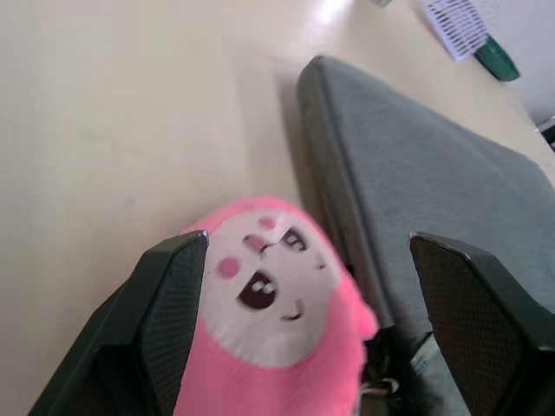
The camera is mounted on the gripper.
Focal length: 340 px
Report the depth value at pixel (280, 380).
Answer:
Roughly 10.3 centimeters
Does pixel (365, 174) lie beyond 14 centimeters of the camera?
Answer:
Yes
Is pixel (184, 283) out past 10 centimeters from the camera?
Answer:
No
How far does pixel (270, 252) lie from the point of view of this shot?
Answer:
Roughly 12.5 centimeters
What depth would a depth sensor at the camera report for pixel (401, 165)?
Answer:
Roughly 20.7 centimeters
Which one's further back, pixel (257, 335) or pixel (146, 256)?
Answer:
Pixel (257, 335)
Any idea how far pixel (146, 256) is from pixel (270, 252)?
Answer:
Roughly 5.5 centimeters
